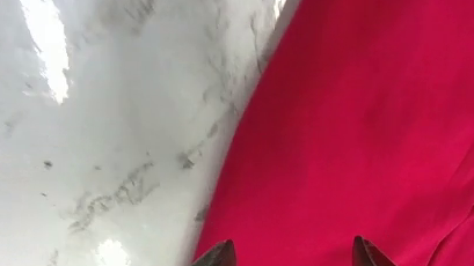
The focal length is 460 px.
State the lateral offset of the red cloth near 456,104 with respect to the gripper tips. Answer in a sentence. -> Seen from the wrist camera, the red cloth near 456,104 is offset from the fingertips by 6.4 cm to the right.
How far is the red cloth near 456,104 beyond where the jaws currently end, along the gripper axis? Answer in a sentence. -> Only counting the approach direction, the red cloth near 456,104 is forward of the fingertip plane by 5.9 cm.
